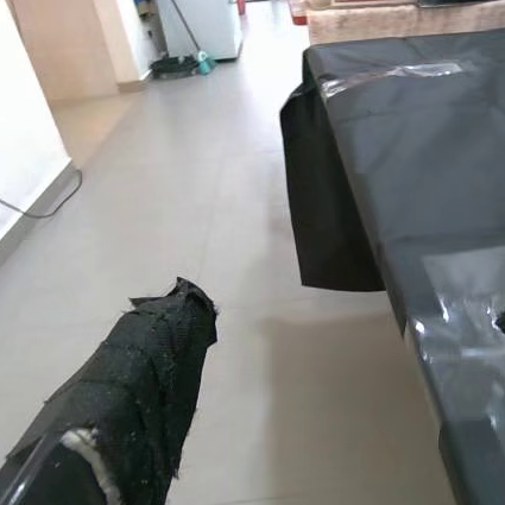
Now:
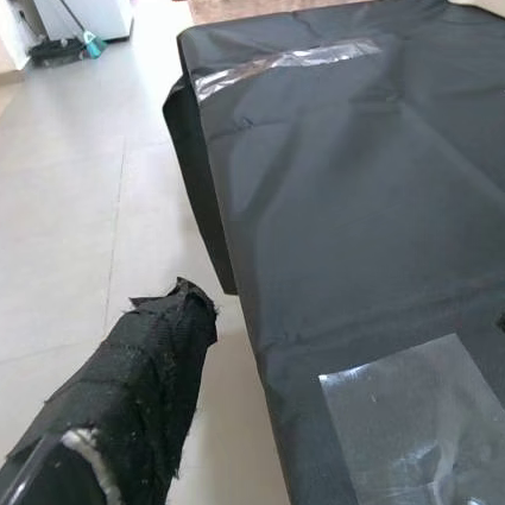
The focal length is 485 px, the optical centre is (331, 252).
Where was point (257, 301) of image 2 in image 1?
[376, 222]
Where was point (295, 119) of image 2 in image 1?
[405, 113]
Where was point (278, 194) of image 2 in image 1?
[391, 161]
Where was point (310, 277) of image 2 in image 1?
[416, 212]
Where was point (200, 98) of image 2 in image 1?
[326, 95]
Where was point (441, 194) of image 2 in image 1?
out of view
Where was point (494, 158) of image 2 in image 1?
out of view
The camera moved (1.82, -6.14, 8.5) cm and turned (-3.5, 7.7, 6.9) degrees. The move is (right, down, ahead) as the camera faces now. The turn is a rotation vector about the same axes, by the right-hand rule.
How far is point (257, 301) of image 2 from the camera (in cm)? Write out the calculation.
Match in image 1: (376, 222)
Lens distortion: small
Corrected for the turn = (376, 222) rotated by (3.5, -7.7, -6.9) degrees = (305, 191)
Parallax in y = 191 − 301 = -110 px
Pixels from centre = 191 − 252 = -61 px
Depth = (focal length × move down − pixels from centre × move ahead) ÷ parallax = (485 × (-6.14) − (-61) × 8.5) ÷ (-110) = (-2977.9 − (-518.5)) ÷ (-110) = -2459.4 ÷ (-110) = 22.4 cm
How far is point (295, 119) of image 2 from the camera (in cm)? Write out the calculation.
Match in image 1: (405, 113)
Lens distortion: small
Corrected for the turn = (405, 113) rotated by (3.5, -7.7, -6.9) degrees = (321, 78)
Parallax in y = 78 − 119 = -41 px
Pixels from centre = 78 − 252 = -174 px
Depth = (focal length × move down − pixels from centre × move ahead) ÷ parallax = (485 × (-6.14) − (-174) × 8.5) ÷ (-41) = (-2977.9 − (-1479)) ÷ (-41) = -1498.9 ÷ (-41) = 36.6 cm
